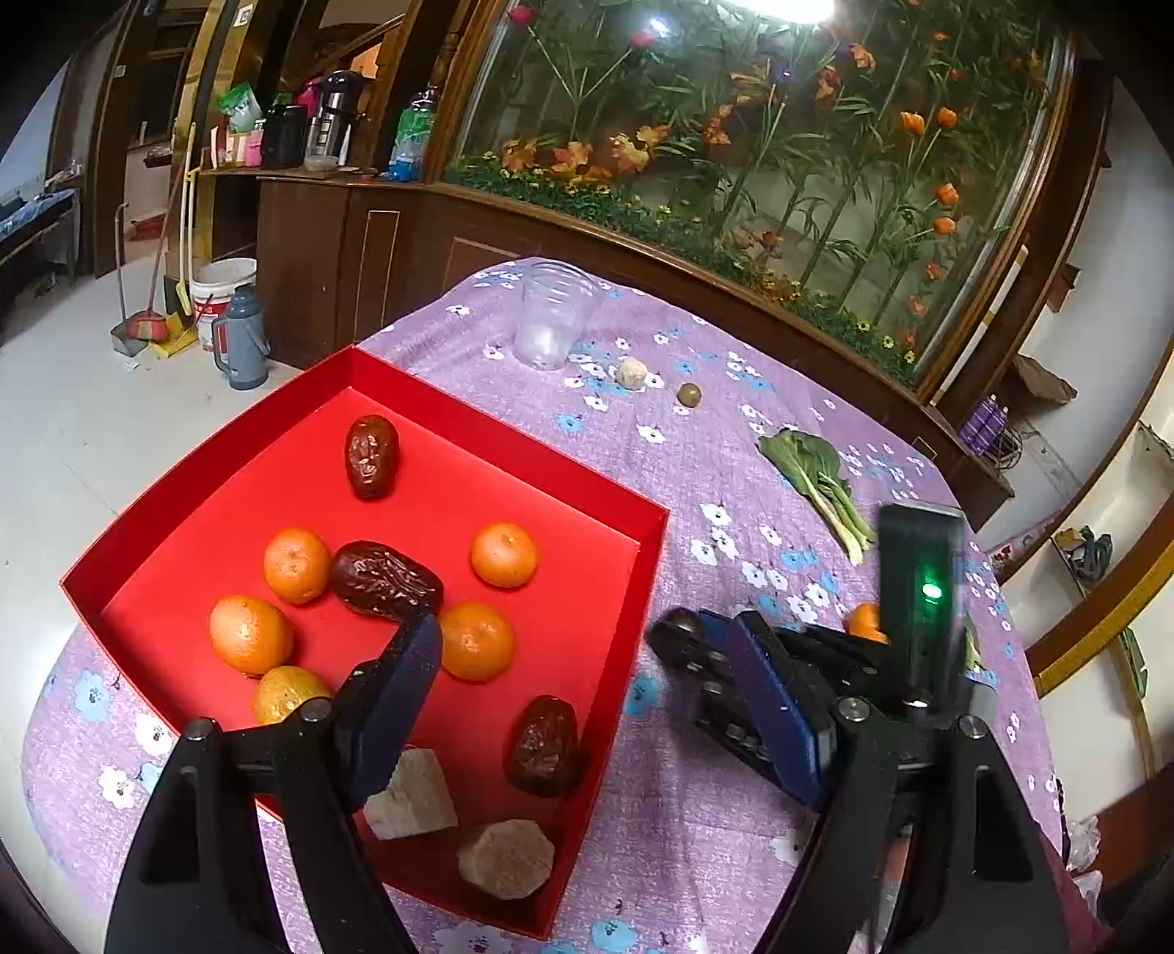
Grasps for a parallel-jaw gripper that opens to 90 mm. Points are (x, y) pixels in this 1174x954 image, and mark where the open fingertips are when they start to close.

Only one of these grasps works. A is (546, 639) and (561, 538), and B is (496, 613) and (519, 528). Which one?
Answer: B

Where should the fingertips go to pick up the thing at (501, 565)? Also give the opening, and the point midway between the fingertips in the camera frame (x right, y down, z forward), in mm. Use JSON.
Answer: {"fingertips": [[487, 619], [521, 522]], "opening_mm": 66, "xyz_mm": [-41, 37, 229]}

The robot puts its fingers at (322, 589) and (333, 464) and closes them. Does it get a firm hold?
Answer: No

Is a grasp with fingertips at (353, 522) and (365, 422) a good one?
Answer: Yes

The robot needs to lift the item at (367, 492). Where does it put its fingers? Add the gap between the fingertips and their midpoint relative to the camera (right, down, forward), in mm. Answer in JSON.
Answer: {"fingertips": [[326, 467], [414, 468]], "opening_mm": 53, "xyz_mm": [-122, -15, 235]}

